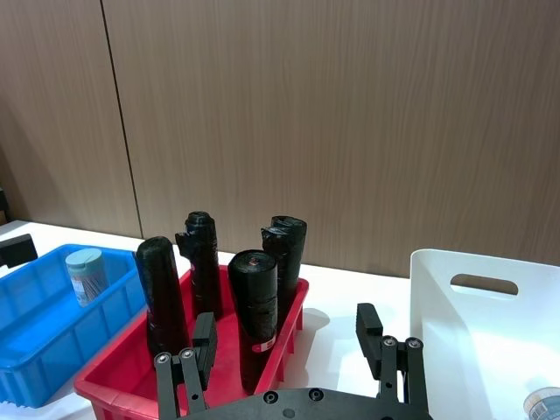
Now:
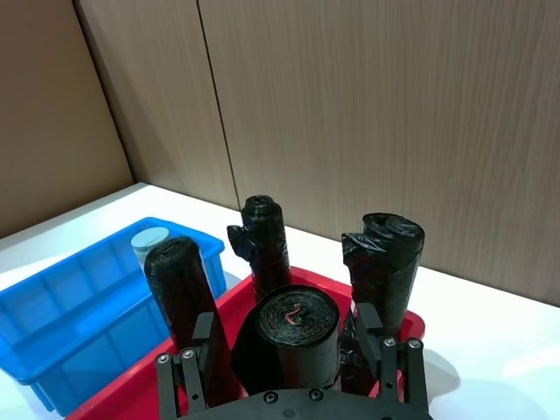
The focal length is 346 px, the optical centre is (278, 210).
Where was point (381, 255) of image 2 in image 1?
[285, 237]
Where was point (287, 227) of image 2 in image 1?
hidden
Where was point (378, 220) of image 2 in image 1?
[280, 219]
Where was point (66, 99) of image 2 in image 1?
out of view
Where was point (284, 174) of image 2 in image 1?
[189, 203]
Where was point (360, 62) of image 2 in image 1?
[250, 124]
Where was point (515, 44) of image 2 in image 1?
[339, 123]
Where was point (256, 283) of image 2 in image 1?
[195, 275]
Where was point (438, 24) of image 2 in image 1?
[299, 107]
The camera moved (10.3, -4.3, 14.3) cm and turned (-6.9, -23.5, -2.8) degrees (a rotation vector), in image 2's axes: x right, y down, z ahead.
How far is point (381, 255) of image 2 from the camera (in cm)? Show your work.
Match in image 1: (285, 237)
Lens distortion: small
With the camera's turn undone = (285, 237) rotated by (6.9, 23.5, 2.8) degrees = (436, 199)
Parallax in y = 199 - 255 = -56 px
Pixels from centre = 199 - 210 = -11 px
Depth = (focal length * move down - pixels from centre * move ahead) / parallax = (346 * (-4.3) - (-11) * 14.3) / (-56) = (-1487.8 - (-157.3)) / (-56) = -1330.5 / (-56) = 23.8 cm
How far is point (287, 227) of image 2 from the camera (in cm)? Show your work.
Match in image 1: hidden, so can't triangulate
Estimated depth ~ 59.7 cm
